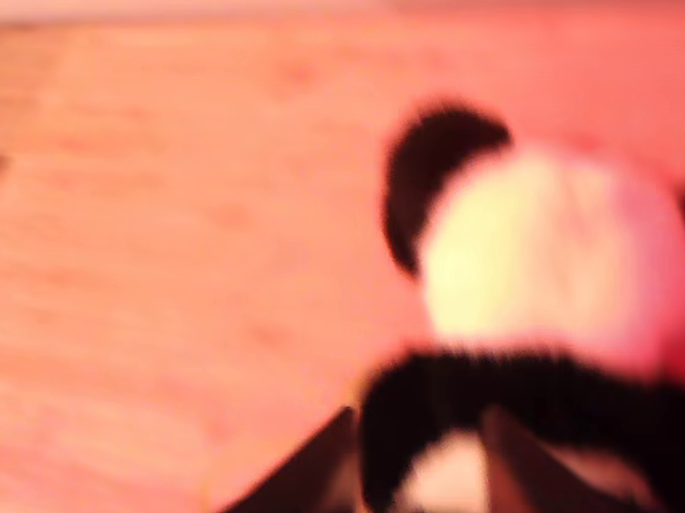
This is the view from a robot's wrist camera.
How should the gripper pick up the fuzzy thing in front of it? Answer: It looks soft, so close the jaws gently around a thick part and avoid tugging on the fur.
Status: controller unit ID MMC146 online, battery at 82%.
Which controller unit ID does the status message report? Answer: The status message reports controller unit ID MMC146.
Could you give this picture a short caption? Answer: A blurry, warm-tinted close-up of a black and white plush just beyond the gripper's jaws.
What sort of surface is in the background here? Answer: It is a flat surface that looks like light wood grain, tinted orange and pink by the light.
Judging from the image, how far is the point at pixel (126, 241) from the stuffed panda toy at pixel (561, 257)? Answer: 22.2 cm
